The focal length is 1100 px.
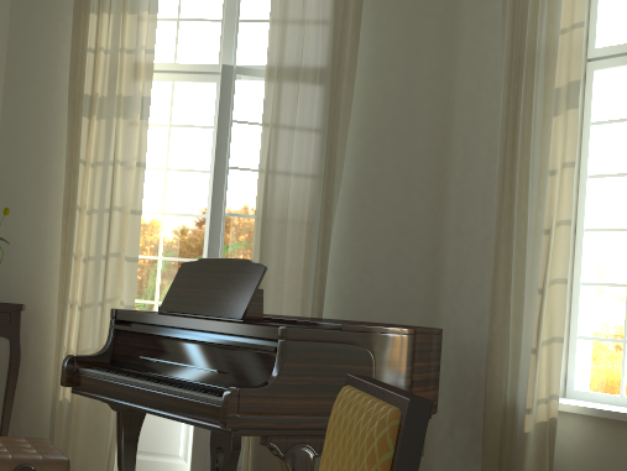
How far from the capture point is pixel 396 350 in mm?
4743

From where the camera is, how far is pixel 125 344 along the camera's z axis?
5.39m

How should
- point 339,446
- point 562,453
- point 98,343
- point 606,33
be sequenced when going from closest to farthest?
1. point 339,446
2. point 562,453
3. point 606,33
4. point 98,343

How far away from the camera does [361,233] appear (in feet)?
21.6

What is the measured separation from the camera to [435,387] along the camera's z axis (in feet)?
18.4

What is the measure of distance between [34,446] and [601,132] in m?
3.44

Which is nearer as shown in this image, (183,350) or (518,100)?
(183,350)

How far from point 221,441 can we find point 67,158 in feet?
7.88

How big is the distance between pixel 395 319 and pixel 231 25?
2.17 metres

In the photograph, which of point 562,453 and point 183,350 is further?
point 562,453

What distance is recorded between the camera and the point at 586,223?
6.12 m

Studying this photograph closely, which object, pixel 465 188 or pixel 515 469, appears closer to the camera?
pixel 515 469

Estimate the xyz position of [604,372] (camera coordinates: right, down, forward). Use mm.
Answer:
(1509, 720, 5933)

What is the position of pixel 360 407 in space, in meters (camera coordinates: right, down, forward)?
(0.10, 0.37, 2.39)

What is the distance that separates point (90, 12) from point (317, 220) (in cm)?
192

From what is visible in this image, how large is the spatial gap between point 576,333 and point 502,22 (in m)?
1.72

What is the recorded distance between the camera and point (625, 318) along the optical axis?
5.86 metres

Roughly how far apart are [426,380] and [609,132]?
173 cm

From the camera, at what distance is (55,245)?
22.4ft

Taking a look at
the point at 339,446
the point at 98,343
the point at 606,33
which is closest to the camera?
the point at 339,446

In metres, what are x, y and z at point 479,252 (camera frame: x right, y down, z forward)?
(0.92, 0.10, 6.27)

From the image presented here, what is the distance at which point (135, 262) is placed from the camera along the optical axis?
21.6 feet

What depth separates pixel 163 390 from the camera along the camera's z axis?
15.4ft
